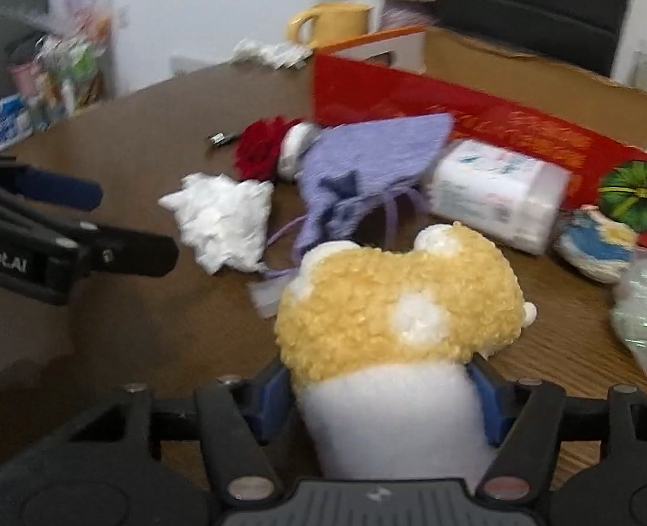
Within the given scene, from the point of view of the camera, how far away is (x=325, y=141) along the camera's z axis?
28.8 centimetres

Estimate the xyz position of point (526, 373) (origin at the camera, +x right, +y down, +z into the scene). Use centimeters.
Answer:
(9.5, 5.3, 18.5)

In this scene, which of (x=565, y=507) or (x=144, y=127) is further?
(x=144, y=127)

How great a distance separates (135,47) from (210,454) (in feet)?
5.688

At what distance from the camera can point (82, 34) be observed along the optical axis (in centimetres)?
143.4

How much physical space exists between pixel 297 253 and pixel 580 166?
7.95 inches

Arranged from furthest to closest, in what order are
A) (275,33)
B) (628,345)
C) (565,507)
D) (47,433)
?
(275,33), (628,345), (47,433), (565,507)

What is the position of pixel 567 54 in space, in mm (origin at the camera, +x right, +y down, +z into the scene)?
(314, -279, 458)

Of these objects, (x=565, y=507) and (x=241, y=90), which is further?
(x=241, y=90)

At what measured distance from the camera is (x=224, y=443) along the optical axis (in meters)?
0.071

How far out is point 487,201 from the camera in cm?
24.0

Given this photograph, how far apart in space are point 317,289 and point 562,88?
45.1 centimetres

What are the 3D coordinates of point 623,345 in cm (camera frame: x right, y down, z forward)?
(16.2, 4.7, 19.4)

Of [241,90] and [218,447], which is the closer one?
[218,447]

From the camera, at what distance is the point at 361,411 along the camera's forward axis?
0.351 ft

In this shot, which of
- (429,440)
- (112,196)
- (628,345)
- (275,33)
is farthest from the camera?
(275,33)

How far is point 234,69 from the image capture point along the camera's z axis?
54.9cm

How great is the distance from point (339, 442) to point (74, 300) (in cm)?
19.1

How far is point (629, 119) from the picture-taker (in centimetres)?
38.2

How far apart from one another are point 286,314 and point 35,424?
0.143 metres

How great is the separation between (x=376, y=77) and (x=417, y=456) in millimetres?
300

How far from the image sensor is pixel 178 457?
0.156 metres

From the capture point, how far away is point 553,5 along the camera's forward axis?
438mm
